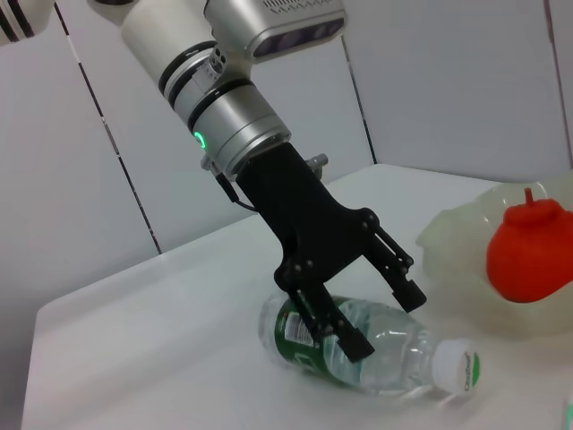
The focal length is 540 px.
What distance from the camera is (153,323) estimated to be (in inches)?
24.48

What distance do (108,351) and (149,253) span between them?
0.932ft

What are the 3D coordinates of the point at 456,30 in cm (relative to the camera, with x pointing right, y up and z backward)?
(19.9, 22.7, -66.5)

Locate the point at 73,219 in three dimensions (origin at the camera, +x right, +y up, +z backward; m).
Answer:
(-0.322, -0.005, -0.805)

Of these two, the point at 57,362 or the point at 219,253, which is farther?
the point at 219,253

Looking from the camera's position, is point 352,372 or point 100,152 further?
point 100,152

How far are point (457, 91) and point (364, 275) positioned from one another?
0.297 meters

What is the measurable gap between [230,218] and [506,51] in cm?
48.2

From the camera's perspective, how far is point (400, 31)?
0.761 m

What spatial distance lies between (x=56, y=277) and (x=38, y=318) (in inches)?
2.89

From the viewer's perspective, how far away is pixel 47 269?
0.805 meters

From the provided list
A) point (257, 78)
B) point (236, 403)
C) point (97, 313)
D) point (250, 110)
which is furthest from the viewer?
point (257, 78)

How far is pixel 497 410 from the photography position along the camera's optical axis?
1.114 feet

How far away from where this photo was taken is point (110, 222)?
0.826 m

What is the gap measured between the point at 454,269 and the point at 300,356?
159 millimetres

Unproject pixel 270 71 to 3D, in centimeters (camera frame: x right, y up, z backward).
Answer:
(-3.4, 23.1, -86.3)

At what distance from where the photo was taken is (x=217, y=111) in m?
0.353

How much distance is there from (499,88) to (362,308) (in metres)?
0.385

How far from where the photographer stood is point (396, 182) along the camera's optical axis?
2.751 ft

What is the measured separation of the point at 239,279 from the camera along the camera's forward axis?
0.668 metres

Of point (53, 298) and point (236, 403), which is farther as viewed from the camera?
point (53, 298)

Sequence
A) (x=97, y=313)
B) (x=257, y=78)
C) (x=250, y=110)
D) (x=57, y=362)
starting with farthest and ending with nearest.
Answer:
(x=257, y=78)
(x=97, y=313)
(x=57, y=362)
(x=250, y=110)

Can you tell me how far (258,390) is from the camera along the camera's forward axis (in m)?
0.438
